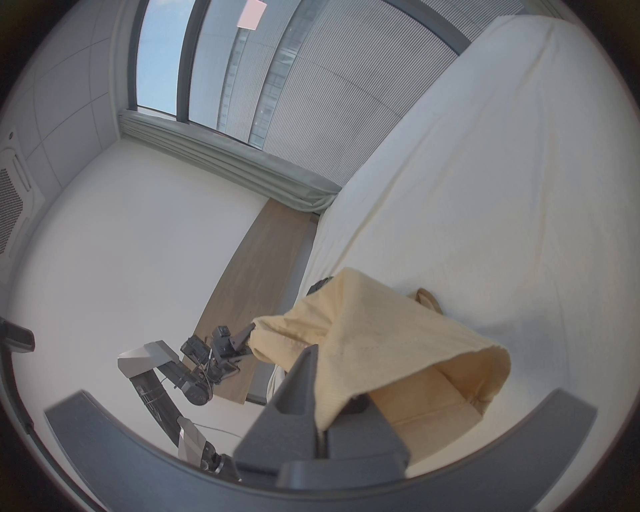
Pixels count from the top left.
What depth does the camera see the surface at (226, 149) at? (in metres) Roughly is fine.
Close to 1.08 m.
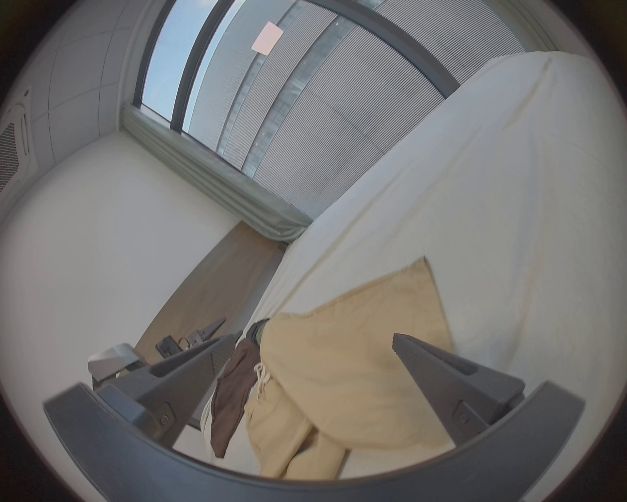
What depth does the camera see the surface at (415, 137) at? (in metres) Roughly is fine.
Close to 0.56 m.
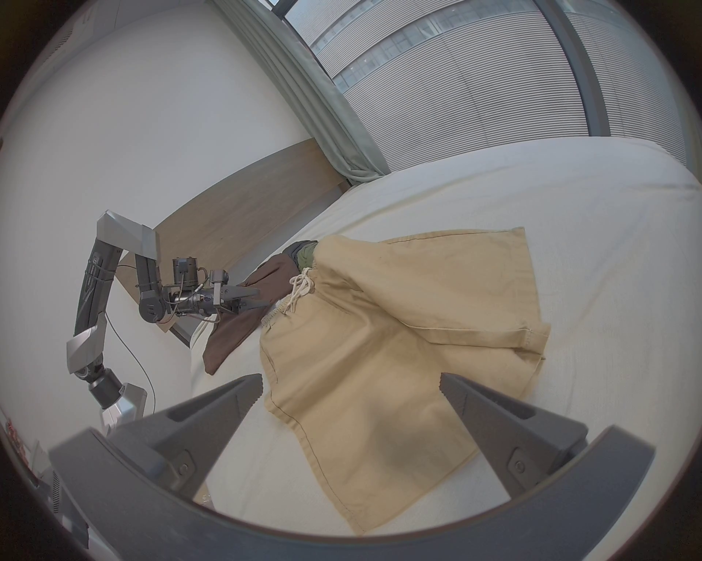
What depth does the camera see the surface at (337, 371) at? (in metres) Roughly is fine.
Close to 0.21 m.
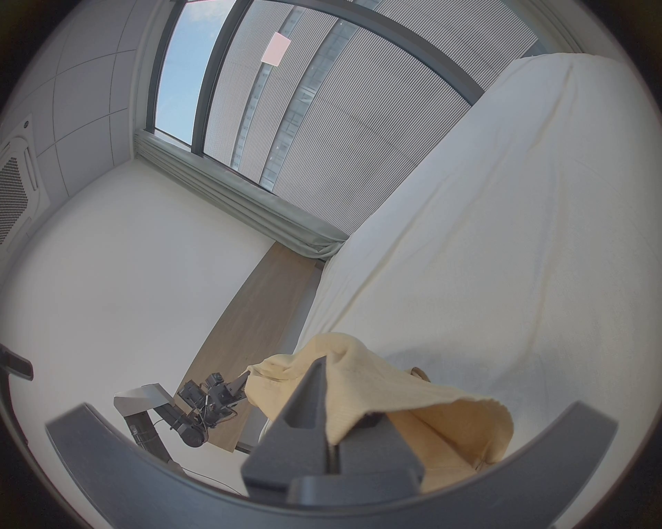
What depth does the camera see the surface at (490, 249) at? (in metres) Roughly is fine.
Close to 0.27 m.
